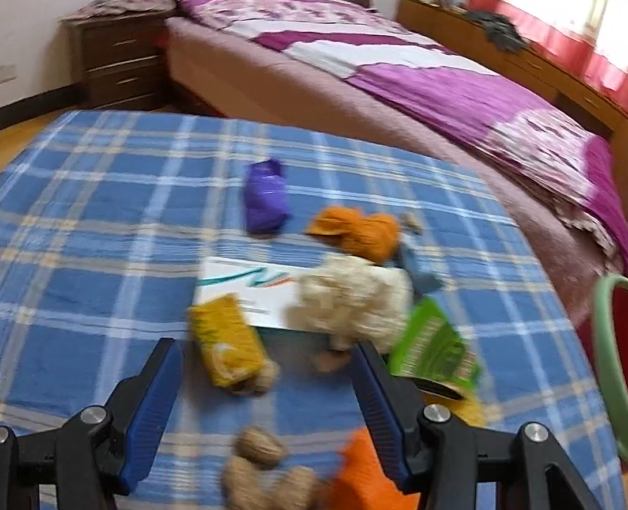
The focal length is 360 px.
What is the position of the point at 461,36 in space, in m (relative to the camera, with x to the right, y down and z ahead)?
(1.370, -1.917, 2.520)

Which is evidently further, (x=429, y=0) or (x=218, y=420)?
(x=429, y=0)

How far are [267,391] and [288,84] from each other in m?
0.978

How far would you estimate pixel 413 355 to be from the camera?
196mm

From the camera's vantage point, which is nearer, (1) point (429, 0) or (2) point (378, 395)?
(2) point (378, 395)

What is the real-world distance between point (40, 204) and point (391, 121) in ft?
2.585

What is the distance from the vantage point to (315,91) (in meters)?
0.919

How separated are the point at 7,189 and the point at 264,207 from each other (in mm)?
236

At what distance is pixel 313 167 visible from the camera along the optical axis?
354 mm

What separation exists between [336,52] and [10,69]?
152.5cm

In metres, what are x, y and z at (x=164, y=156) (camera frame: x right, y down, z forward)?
(-0.142, -0.096, 0.309)

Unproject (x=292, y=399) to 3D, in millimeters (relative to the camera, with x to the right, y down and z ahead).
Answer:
(-10, 79, 181)

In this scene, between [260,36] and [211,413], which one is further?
[260,36]

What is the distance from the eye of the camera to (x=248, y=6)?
1366 millimetres

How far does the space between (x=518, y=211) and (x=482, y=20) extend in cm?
278.5

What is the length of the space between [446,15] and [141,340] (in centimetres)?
349.8

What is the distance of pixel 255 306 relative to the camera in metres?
0.195

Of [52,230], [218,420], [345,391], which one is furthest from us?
[52,230]

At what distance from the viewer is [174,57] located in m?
1.306

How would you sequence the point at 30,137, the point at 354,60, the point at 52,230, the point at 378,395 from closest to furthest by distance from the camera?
the point at 378,395
the point at 52,230
the point at 354,60
the point at 30,137

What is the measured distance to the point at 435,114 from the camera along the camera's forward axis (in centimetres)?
81.1

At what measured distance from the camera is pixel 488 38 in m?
2.354

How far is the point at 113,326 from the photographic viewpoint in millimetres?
180
